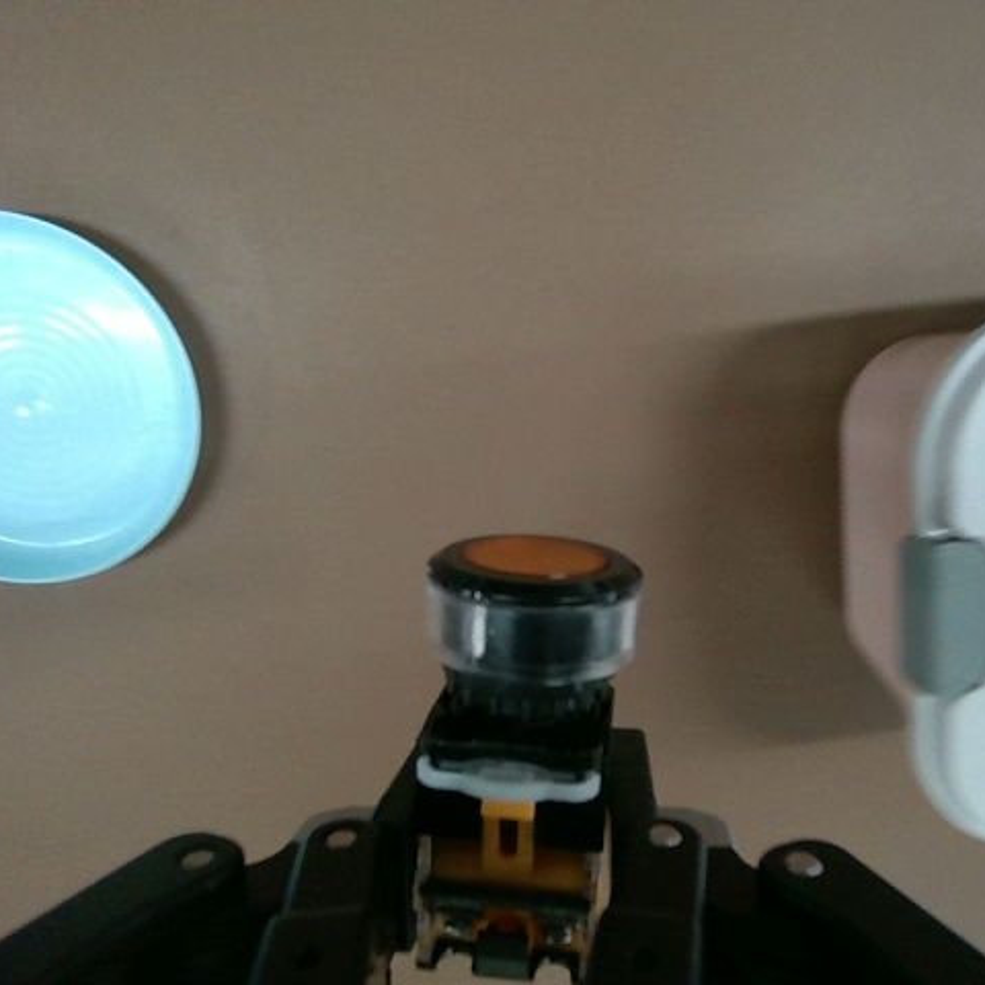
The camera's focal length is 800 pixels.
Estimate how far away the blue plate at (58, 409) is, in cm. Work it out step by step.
True size ≈ 17.7 cm
Edges: (57, 228), (57, 579)
Apparent size = 579 - 228 = 351 px
Depth = focal length · true size / apparent size = 800 · 17.7 / 351 = 40.3 cm
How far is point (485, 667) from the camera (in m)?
0.11
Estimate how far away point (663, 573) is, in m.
0.46
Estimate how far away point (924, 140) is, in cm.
41.1
